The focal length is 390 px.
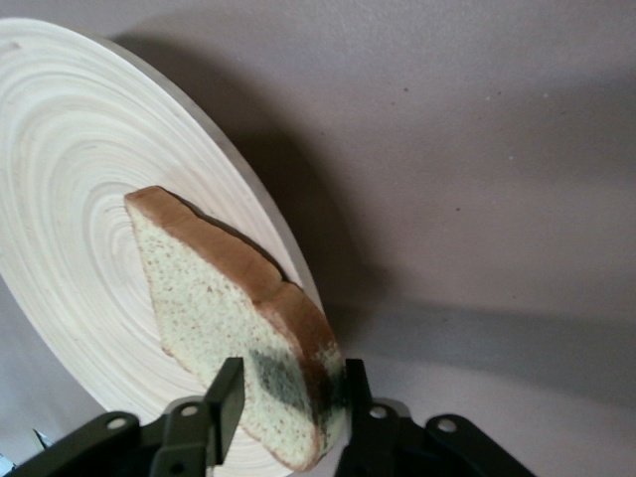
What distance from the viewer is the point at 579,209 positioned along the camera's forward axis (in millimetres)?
130

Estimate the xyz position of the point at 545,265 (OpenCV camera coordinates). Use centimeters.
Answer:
(8.4, 1.0, 14.3)

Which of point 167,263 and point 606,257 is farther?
point 167,263

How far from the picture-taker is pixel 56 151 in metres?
0.233

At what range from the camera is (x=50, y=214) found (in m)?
0.271

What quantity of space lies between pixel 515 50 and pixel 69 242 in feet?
0.987

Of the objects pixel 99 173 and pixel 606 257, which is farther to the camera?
pixel 99 173

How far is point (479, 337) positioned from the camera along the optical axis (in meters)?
0.169

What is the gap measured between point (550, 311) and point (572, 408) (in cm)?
4.8

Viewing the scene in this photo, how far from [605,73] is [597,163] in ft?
0.089

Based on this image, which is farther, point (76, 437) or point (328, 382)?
point (328, 382)

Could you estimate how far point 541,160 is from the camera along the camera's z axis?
5.11 inches

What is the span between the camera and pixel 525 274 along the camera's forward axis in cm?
14.8

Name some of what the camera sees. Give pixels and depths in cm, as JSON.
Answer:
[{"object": "bread", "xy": [220, 299], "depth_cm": 16.3}, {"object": "plate", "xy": [70, 179], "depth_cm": 24.5}]

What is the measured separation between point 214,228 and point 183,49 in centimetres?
8.9

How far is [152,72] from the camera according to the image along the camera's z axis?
0.473ft

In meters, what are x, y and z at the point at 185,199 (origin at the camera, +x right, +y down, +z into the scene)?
(-0.070, -0.021, 0.197)

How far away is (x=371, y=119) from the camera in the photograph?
0.153 m
